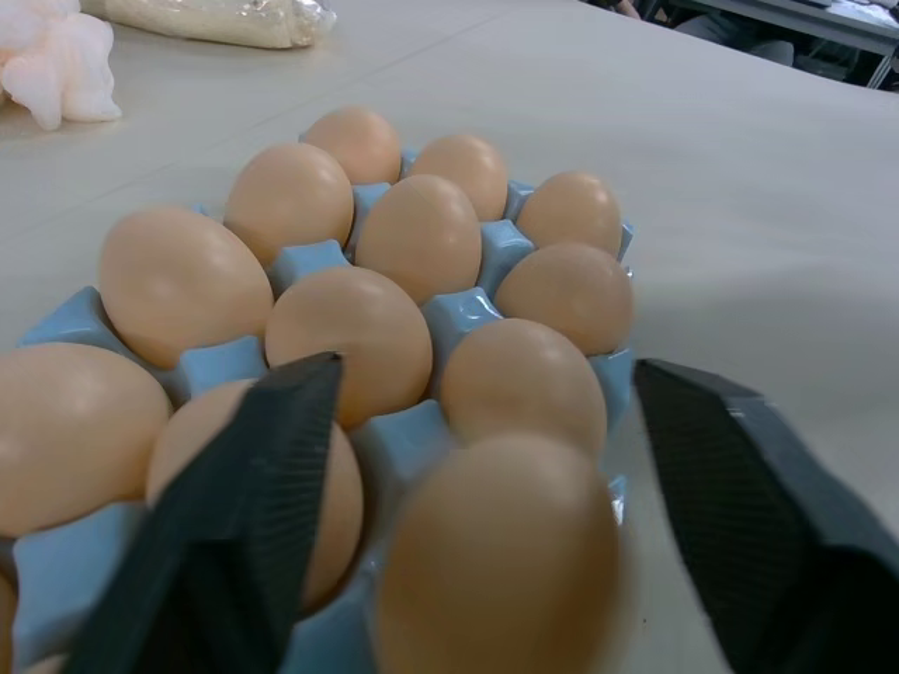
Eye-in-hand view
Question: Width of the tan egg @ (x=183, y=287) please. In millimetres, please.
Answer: 36 mm

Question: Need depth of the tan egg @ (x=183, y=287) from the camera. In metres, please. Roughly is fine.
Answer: 0.13 m

